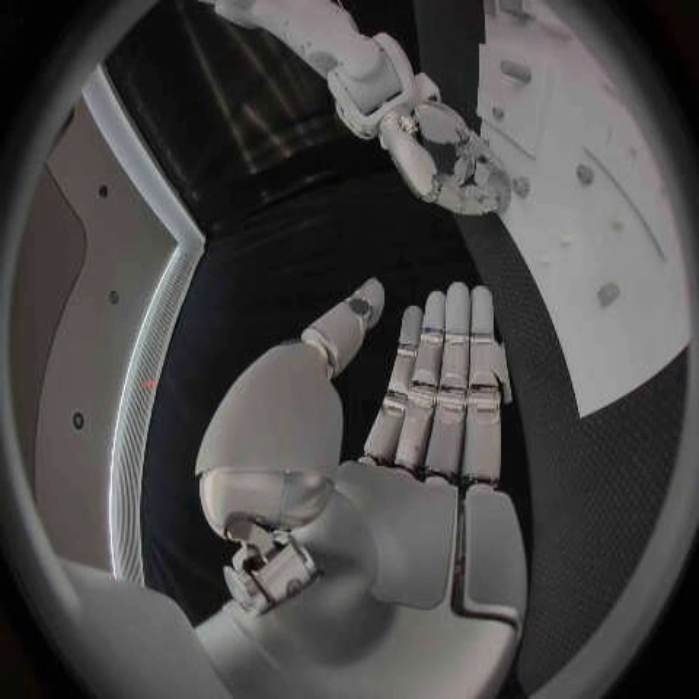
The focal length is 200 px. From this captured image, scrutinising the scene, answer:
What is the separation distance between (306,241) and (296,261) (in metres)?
0.141

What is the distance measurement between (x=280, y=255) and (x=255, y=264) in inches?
7.35

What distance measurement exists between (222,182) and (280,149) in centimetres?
55.3

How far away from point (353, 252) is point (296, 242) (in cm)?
40.0

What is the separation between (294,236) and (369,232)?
1.574 ft

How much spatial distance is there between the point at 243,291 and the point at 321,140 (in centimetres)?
100.5

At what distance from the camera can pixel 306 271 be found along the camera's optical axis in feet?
3.198

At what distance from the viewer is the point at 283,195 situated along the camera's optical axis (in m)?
1.389

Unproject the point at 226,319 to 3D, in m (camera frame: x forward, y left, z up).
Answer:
(0.990, 0.719, 0.134)

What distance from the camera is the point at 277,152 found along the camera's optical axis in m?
1.118

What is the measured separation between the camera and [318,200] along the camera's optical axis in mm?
1278

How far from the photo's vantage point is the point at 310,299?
0.885m

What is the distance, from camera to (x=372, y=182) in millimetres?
1232

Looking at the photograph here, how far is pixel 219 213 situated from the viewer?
54.10 inches

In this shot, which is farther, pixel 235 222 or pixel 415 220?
pixel 235 222

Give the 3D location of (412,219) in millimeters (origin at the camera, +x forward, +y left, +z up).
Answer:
(967, -331, 570)

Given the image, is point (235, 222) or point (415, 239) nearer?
point (415, 239)

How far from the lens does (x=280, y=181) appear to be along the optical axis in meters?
1.296

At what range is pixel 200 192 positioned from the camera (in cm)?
118.2

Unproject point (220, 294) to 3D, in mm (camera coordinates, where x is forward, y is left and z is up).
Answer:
(1108, 864, 284)

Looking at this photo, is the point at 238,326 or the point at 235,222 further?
the point at 235,222
